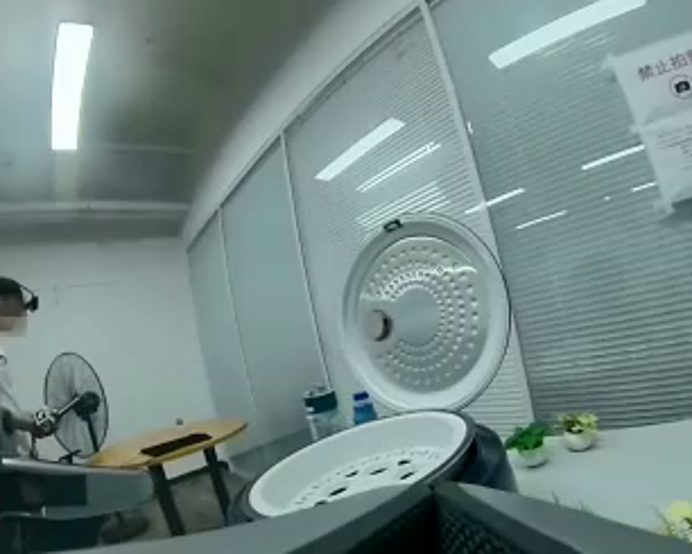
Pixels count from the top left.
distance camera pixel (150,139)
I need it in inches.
About 117.8 in from the camera.
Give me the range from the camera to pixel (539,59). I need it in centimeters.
Its depth is about 88.6 cm.
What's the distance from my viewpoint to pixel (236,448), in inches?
119.5 in.
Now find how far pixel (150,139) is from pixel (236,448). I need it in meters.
I'd say 2.939 m.
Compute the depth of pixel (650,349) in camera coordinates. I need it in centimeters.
Looks like 66.9 cm.
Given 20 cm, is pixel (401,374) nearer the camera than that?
No
